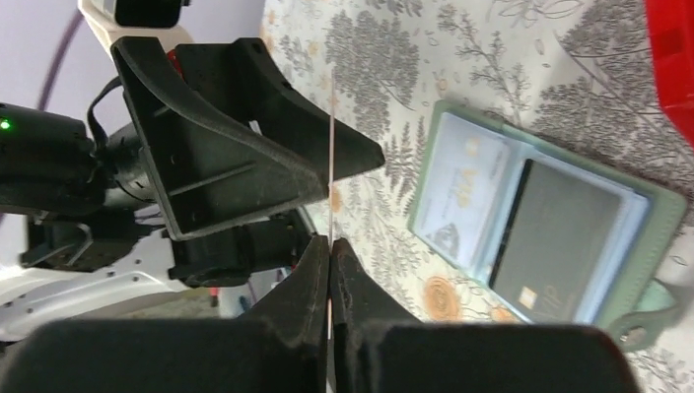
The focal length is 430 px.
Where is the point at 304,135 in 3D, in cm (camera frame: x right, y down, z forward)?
(-2.4, -3.4, 23.7)

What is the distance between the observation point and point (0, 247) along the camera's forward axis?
0.320m

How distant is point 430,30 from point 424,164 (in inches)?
3.77

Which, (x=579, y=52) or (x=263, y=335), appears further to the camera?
(x=579, y=52)

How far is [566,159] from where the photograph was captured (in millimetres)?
218

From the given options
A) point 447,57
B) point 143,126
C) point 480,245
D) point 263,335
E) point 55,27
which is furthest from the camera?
point 55,27

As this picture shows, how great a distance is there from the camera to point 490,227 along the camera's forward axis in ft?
0.857

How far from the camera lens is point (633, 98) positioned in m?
0.194

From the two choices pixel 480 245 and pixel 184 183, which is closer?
pixel 184 183

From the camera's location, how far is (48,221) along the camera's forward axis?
28.1 centimetres

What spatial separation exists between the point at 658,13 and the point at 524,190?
0.131 meters

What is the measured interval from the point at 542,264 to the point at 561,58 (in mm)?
109

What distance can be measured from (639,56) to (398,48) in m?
0.178

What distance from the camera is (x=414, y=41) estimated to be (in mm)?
319

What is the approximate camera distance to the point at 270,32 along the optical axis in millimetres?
568

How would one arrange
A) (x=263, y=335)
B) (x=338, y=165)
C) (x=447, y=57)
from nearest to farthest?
(x=263, y=335) → (x=338, y=165) → (x=447, y=57)

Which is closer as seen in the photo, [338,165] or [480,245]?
[338,165]

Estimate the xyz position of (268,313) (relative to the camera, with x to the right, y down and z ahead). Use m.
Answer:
(-0.015, 0.022, 0.078)

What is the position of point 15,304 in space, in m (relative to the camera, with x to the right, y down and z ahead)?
(-0.327, 0.107, 0.407)

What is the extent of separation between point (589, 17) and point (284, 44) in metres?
0.390

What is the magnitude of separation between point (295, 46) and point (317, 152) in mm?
314

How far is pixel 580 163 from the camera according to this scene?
0.695 ft

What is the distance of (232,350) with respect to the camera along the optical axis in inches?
1.25
